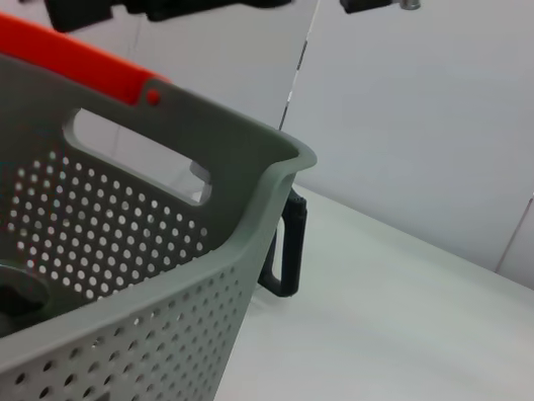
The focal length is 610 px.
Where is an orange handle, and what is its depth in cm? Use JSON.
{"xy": [30, 43], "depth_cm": 39.1}
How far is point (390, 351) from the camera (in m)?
0.57
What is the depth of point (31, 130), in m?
0.40
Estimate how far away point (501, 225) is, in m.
0.90
